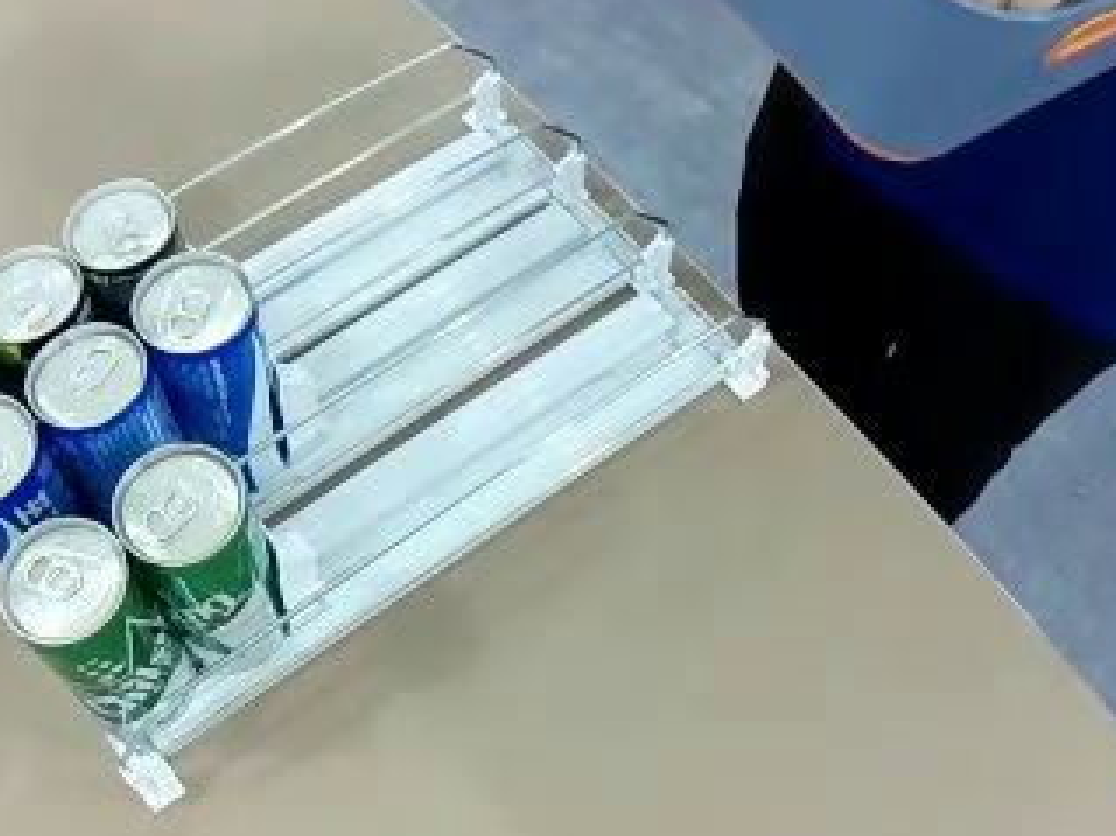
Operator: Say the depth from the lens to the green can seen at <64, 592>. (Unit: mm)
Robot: 452 mm
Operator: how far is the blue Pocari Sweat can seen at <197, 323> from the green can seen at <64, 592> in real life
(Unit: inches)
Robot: 4.9 in
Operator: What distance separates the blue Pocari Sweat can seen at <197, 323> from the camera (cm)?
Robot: 50.0 cm
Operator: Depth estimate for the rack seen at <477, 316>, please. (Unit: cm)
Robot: 66.0 cm
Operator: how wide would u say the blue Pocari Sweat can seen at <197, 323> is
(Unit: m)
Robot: 0.045 m
